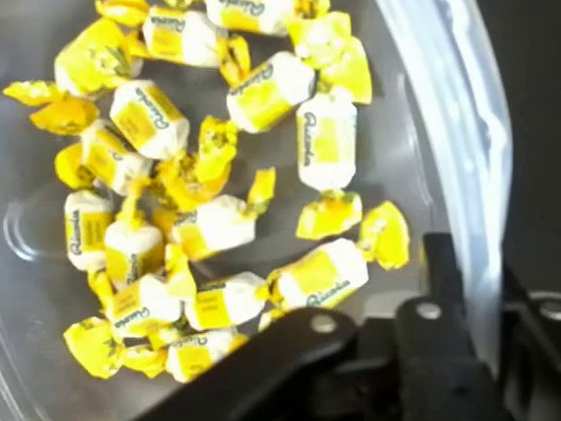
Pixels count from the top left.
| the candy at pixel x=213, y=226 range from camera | 24 cm |
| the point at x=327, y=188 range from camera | 23 cm |
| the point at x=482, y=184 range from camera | 15 cm |
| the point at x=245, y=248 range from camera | 25 cm |
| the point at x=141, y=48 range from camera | 24 cm |
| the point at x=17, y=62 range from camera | 26 cm |
